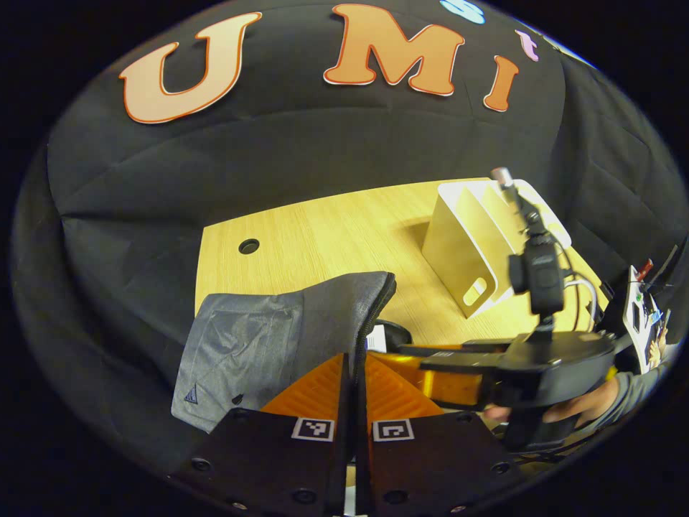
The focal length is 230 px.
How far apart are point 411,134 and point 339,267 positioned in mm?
484

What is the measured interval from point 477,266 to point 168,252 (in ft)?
2.717

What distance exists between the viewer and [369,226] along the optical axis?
624 millimetres

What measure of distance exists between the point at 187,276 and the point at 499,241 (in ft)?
2.800

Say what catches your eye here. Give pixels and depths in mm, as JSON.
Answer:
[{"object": "wooden table", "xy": [324, 237], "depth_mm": 596}, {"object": "cream bookshelf rack", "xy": [467, 245], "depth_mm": 382}, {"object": "grey schoolbag", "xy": [265, 337], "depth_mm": 368}]

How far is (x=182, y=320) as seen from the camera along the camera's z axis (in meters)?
0.612

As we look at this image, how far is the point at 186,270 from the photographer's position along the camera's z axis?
61.1 cm

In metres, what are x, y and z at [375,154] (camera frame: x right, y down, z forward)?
(0.090, -0.347, 0.608)

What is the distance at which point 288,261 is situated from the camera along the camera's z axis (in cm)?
54.3

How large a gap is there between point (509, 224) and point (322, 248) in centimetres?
46.4

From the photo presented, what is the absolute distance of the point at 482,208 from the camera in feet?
1.322

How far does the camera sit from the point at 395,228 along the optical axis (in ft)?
2.034

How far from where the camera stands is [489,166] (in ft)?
2.464

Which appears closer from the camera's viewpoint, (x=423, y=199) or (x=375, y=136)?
(x=375, y=136)

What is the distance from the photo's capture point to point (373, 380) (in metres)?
0.107

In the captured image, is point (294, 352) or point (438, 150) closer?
point (294, 352)

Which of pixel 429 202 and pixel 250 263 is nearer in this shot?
pixel 250 263

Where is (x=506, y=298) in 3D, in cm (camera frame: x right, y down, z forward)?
(39.7, 10.9, 45.5)
